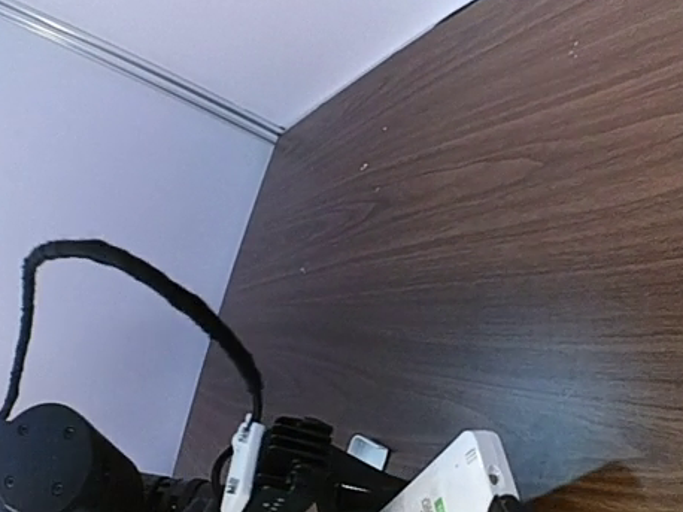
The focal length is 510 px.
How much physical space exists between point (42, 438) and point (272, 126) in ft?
2.721

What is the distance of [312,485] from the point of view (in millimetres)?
174

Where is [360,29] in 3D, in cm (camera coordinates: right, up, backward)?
(2.5, 30.7, -63.9)

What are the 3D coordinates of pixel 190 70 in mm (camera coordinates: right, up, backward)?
(-272, 331, -840)

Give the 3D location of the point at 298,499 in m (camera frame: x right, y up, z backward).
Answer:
(-0.016, -0.091, -0.175)

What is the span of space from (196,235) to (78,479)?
2.363ft

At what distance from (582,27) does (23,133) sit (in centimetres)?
82.7

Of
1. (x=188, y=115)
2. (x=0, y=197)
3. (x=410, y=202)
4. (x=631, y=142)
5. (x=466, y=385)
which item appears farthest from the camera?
(x=188, y=115)

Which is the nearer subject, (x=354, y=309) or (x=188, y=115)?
(x=354, y=309)

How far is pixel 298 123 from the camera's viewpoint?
0.846 m

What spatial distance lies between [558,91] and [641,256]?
0.514ft

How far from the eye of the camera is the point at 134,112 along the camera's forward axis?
0.837 m

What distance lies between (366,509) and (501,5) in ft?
1.506

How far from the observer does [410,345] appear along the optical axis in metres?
0.380

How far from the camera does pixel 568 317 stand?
0.881ft

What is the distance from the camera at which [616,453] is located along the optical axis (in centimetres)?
21.0

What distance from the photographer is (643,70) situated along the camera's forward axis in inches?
10.81

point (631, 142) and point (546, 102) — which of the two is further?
point (546, 102)

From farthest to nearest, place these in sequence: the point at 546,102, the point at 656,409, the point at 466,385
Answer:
the point at 546,102 > the point at 466,385 > the point at 656,409

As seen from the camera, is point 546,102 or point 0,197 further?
point 0,197

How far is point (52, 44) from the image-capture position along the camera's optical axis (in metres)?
0.762

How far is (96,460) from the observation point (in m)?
0.185

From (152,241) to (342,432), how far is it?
559 millimetres
